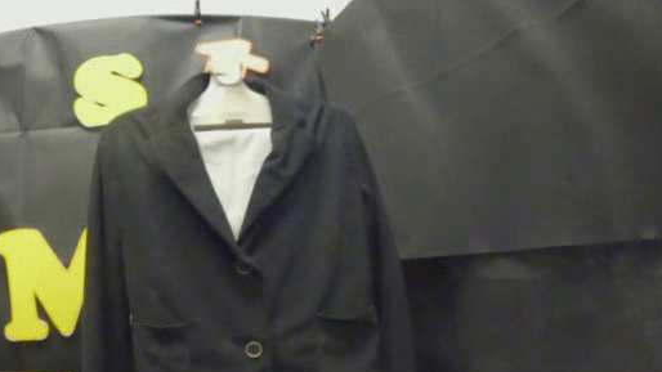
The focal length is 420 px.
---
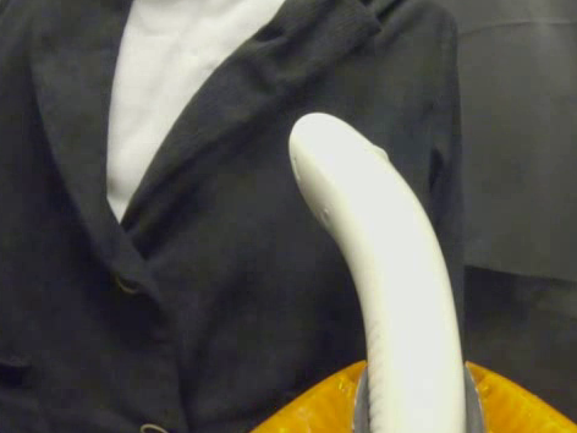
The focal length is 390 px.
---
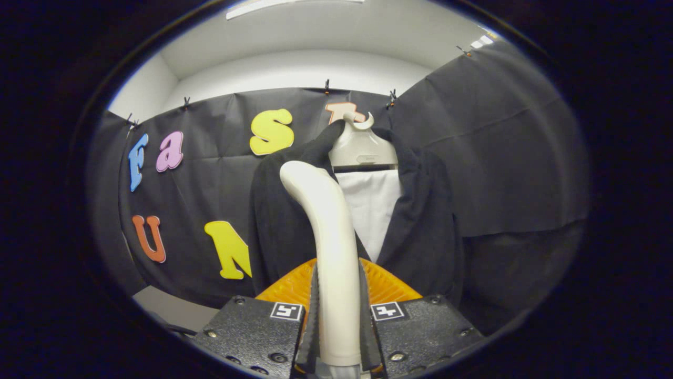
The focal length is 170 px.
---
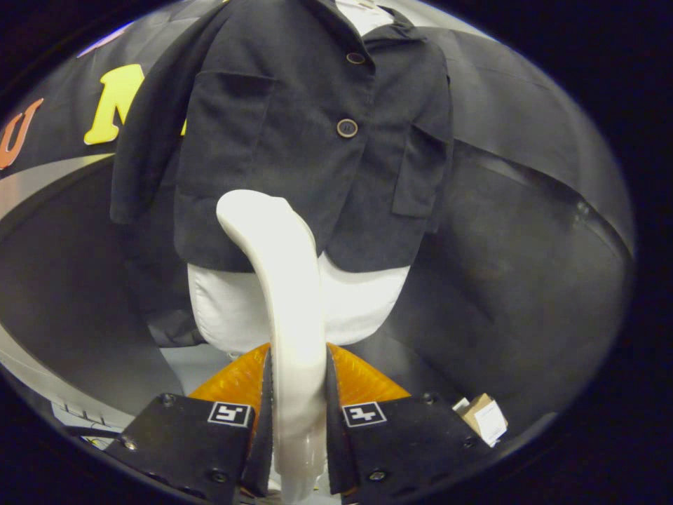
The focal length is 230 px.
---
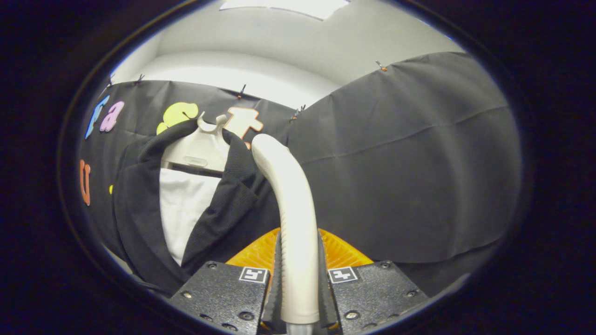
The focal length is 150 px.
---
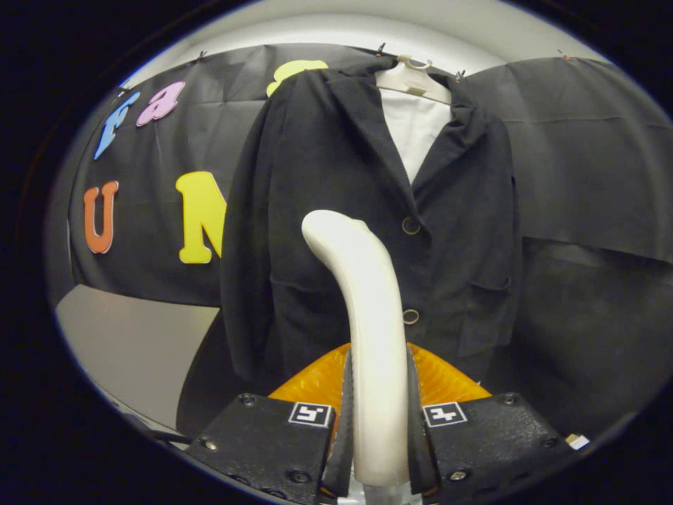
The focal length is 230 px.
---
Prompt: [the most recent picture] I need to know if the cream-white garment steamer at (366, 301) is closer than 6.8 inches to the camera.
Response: yes

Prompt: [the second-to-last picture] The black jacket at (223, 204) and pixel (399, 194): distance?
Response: 13.9 inches

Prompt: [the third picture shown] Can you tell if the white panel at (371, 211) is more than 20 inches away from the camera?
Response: no

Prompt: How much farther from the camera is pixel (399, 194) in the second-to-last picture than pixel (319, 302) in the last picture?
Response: 1.8 inches

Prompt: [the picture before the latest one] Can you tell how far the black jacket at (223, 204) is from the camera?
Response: 6.8 inches

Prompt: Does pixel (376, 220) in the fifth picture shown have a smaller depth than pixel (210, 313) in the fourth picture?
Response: no

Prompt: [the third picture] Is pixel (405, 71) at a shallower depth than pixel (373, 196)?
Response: no

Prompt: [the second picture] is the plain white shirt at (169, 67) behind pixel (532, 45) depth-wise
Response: no

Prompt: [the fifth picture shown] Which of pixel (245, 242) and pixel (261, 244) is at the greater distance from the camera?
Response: pixel (245, 242)

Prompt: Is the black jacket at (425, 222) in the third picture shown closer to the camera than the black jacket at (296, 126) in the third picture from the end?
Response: no

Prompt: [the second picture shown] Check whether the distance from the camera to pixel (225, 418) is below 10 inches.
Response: yes

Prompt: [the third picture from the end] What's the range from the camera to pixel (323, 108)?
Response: 6.8 inches

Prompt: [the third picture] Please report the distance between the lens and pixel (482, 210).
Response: 14.4 inches

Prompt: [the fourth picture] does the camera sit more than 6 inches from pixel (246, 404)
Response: no

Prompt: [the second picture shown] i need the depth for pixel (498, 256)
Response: 16.4 inches

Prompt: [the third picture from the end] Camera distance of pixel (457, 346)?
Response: 19.5 inches

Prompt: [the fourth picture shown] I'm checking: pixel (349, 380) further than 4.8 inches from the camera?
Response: no

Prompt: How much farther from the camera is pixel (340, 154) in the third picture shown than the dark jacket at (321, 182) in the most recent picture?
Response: 1.9 inches

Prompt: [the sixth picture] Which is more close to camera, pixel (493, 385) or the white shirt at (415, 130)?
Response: the white shirt at (415, 130)

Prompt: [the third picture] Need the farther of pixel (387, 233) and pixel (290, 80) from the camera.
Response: pixel (290, 80)

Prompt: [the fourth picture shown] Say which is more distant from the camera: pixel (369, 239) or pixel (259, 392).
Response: pixel (369, 239)

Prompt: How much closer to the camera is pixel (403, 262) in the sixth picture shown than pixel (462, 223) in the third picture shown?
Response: 8.0 inches

